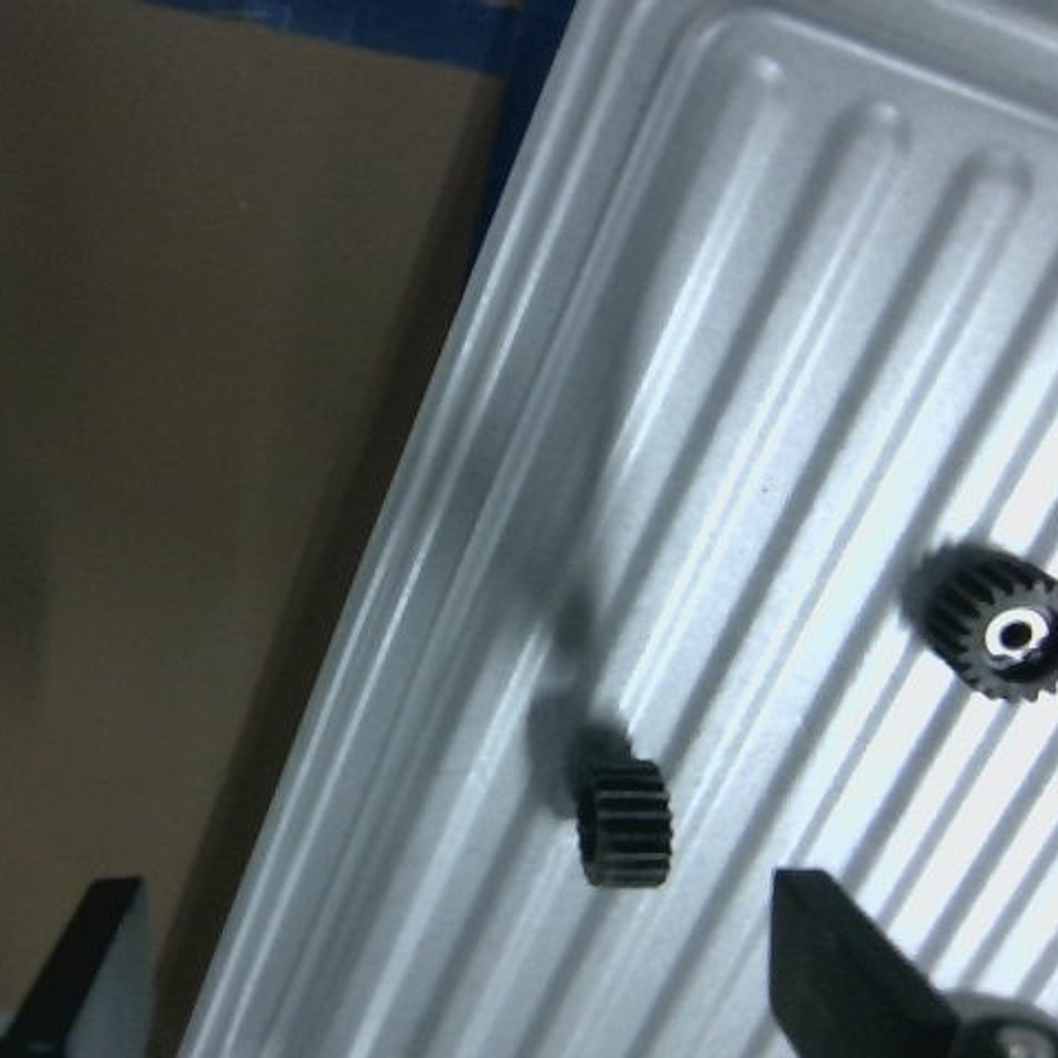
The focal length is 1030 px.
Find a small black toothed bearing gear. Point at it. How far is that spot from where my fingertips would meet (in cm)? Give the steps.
Where the fingertips would meet: pixel (452, 898), depth ≈ 16.0 cm
Small black toothed bearing gear: pixel (624, 810), depth ≈ 17.6 cm
Forward = object depth - fingertip depth = 17.6 - 16.0 = 1.6 cm
Right of the fingertips ≈ 3.1 cm
Down from the fingertips ≈ -0.9 cm
Total distance = √(forward² + right² + down²) = √(1.6² + 3.1² + (-0.9)²) = 3.6 cm
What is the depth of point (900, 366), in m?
0.17
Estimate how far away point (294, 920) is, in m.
0.20
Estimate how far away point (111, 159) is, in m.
0.17
